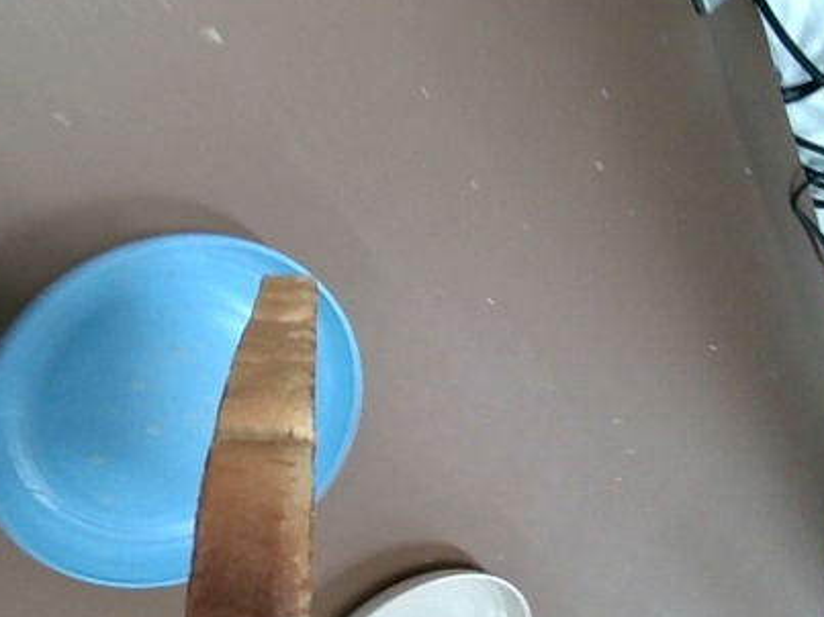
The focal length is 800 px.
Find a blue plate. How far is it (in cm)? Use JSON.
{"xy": [105, 378], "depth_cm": 38.9}
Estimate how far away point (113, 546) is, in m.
0.422
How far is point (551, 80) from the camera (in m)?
0.436
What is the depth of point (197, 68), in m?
0.354
